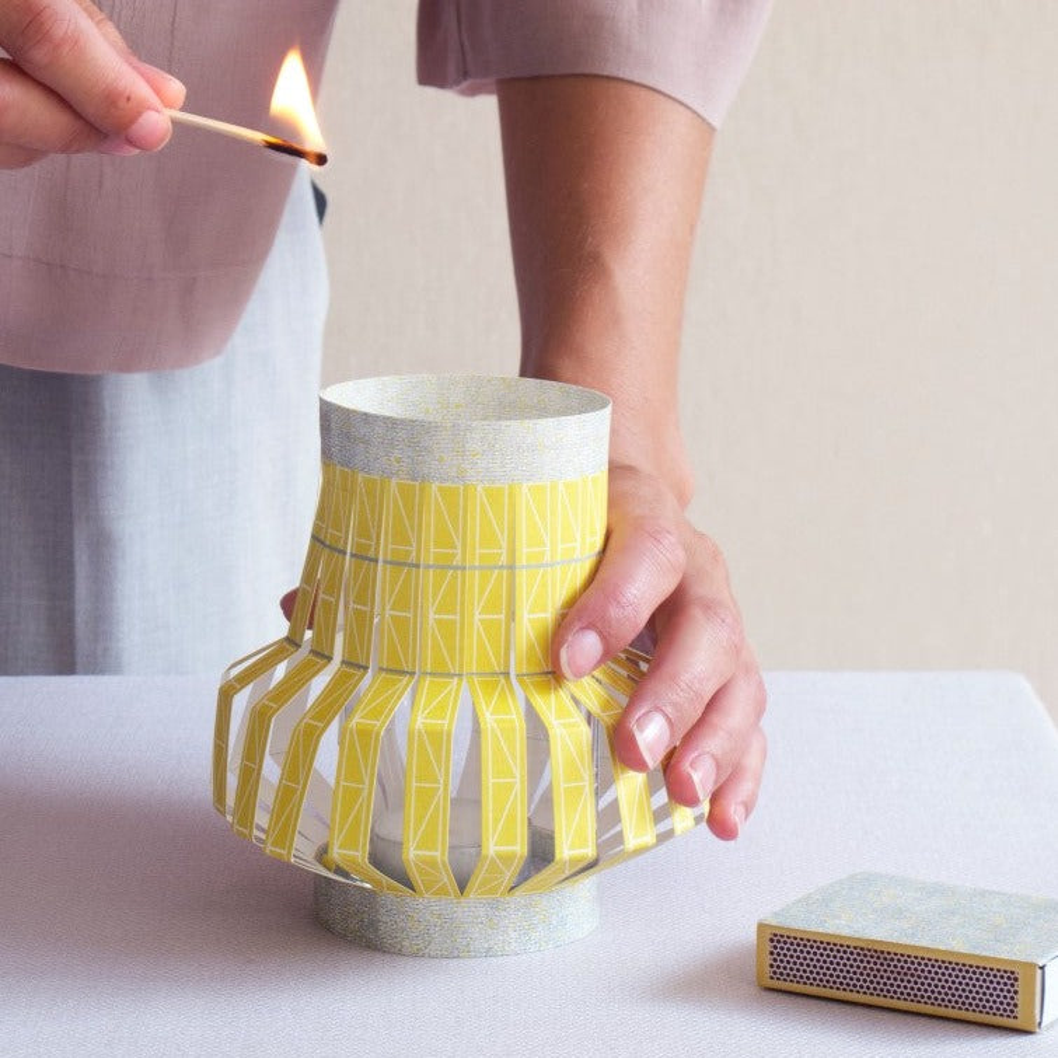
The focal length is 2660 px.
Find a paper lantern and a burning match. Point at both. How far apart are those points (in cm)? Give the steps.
Paper lantern: pixel (444, 676), depth ≈ 79.3 cm
Burning match: pixel (248, 136), depth ≈ 77.3 cm
Gap in the image plane ≈ 16.8 cm
Depth gap = 79.3 − 77.3 = 2.0 cm
Total distance = √(gap in the image plane² + depth gap²) = √(16.8² + 2.0²) = 16.9 cm
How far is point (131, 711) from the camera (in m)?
1.01
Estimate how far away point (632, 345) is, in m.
1.03
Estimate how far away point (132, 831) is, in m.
0.90
